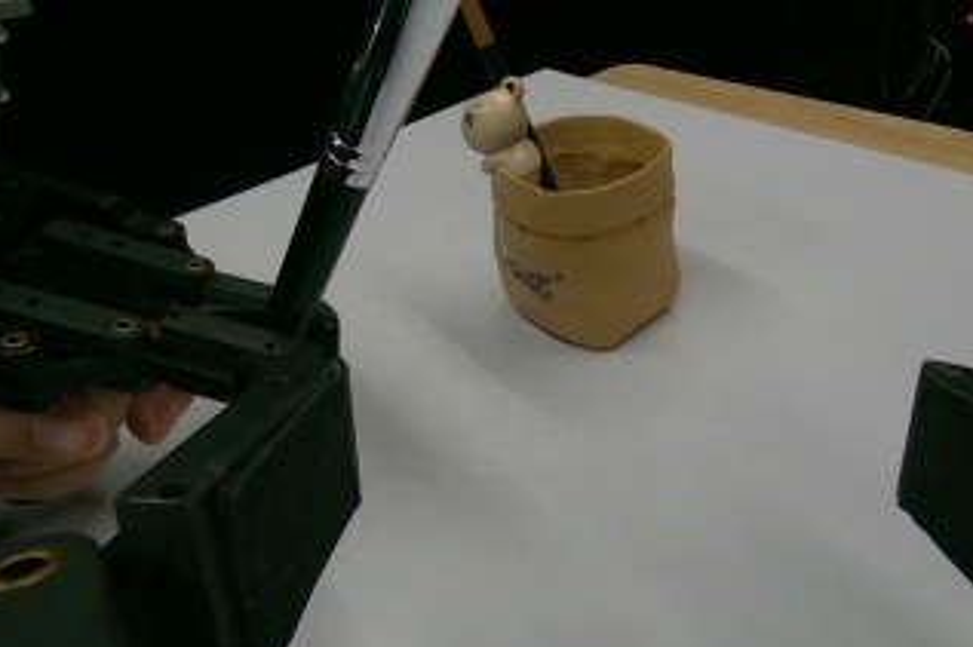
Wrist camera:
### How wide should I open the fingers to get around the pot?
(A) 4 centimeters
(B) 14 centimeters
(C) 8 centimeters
(C)

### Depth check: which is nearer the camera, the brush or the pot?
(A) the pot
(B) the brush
(B)

